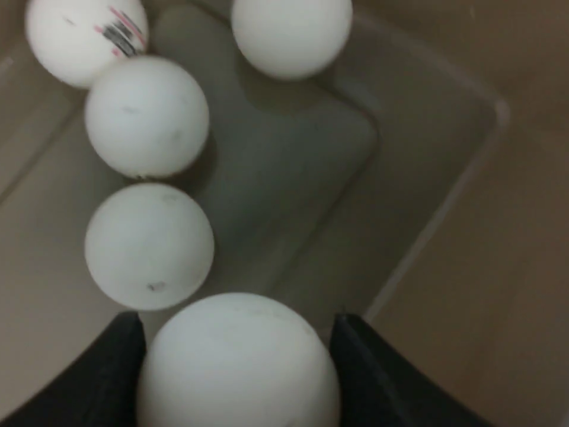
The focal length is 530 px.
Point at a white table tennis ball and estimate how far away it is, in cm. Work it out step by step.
Position in the image: (236, 361)
Edge pixels: (145, 359), (331, 359)
Span in the image = 331 − 145 = 186 px
Physical span ≈ 3.5 cm
Depth = focal length × physical span / span in the image = 530 × 3.5 / 186 = 10.0 cm
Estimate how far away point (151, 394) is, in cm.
9.7
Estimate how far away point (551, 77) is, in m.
0.166
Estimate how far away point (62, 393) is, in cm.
8.3
